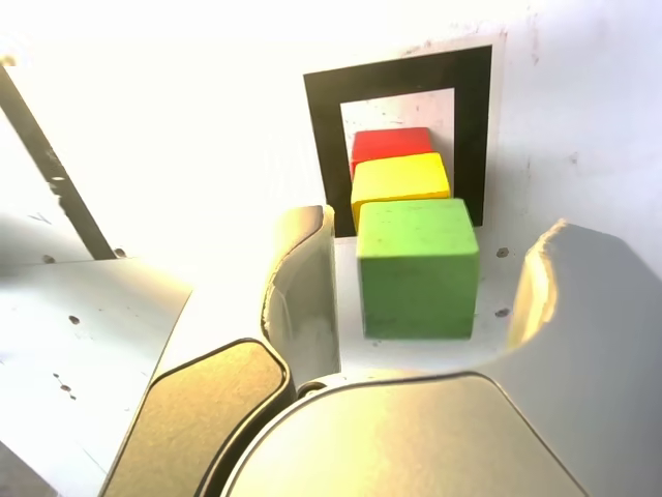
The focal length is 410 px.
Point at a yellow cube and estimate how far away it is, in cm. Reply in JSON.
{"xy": [412, 176], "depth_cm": 18.1}
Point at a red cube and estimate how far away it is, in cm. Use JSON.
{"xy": [380, 144], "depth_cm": 21.8}
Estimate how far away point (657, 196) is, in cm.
23.6
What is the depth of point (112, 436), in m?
0.473
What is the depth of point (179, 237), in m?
0.291
